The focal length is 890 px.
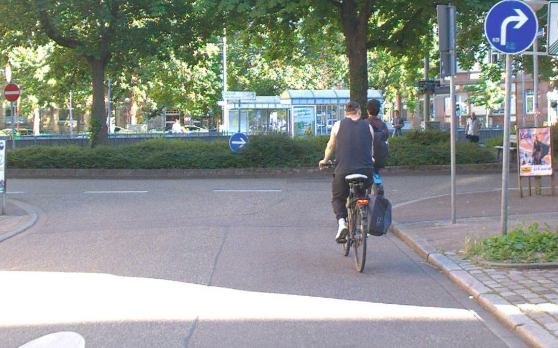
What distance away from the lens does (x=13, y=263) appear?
10320 mm

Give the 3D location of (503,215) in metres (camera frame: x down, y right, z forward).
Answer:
(0.59, 3.37, 13.43)

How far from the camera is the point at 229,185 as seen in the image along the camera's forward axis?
846 inches

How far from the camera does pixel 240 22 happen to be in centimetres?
3095

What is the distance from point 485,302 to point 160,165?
20.2m

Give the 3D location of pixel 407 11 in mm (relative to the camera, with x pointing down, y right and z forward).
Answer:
(-5405, 4485, 30829)

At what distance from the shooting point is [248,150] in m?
26.7

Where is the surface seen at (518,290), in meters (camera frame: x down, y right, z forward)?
(0.96, 2.09, 7.82)

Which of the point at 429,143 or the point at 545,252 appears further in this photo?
the point at 429,143

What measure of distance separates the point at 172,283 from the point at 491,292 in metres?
2.93

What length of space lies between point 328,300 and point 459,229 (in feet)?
15.2

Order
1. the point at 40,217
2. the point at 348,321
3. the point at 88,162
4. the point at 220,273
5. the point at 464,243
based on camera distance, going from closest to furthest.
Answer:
the point at 348,321, the point at 220,273, the point at 464,243, the point at 40,217, the point at 88,162

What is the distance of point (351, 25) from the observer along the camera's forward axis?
2877 centimetres

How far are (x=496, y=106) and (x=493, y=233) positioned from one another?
214 feet

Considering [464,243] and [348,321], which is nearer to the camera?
[348,321]

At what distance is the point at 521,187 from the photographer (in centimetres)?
1974

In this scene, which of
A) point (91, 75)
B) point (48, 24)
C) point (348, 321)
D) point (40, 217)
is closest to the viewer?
point (348, 321)

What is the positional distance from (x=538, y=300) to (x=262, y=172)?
1911 centimetres

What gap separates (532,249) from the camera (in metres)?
9.65

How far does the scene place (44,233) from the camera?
13165mm

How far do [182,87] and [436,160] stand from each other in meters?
37.8

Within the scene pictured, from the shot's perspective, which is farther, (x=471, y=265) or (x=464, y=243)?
(x=464, y=243)

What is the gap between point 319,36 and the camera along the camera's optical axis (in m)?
34.2
